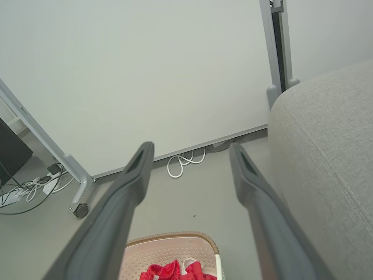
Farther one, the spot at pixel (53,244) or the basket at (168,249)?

spot at pixel (53,244)

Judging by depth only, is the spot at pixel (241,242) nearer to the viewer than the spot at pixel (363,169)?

no

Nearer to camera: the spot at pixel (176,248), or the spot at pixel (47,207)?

spot at pixel (176,248)

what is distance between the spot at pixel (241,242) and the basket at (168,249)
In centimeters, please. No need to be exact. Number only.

21

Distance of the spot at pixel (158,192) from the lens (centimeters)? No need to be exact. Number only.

82

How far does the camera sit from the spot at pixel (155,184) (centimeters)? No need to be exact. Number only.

87

